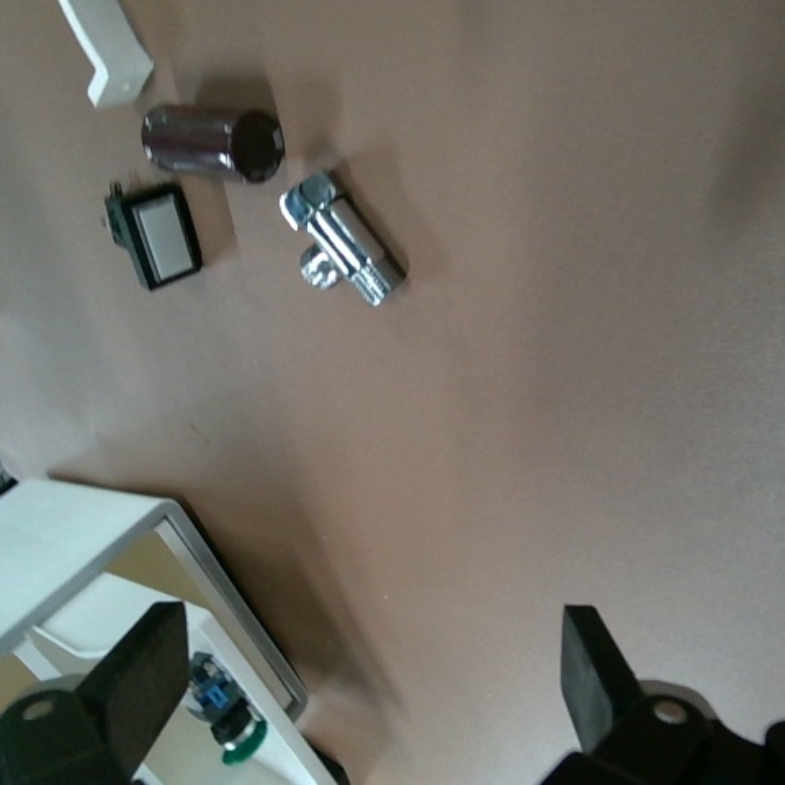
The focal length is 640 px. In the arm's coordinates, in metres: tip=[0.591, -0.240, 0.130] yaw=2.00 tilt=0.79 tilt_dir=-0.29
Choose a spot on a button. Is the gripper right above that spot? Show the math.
Button: at (229, 728)
Going straight down, the gripper lands at: (573, 379)
Offset right in the image ≈ -0.177 m
Offset up in the image ≈ -0.316 m
Image right, in the arm's axes = (cos(yaw), sin(yaw)) = (cos(2.00), sin(2.00)) = (-0.416, 0.909)
Image up, in the arm's axes = (-sin(yaw), cos(yaw)) = (-0.909, -0.416)
Move = offset right · image right + offset up · image up = -0.177 · (-0.416, 0.909) + (-0.316) · (-0.909, -0.416) = (0.361, -0.029) m
New position = tip + move = (0.591, -0.240) + (0.361, -0.029) = (0.952, -0.269) m
Distance to move = √(0.361² + (-0.029)²) = 0.362 m
Lined up (within 0.02 m)? 0.362 ≥ 0.02, so no
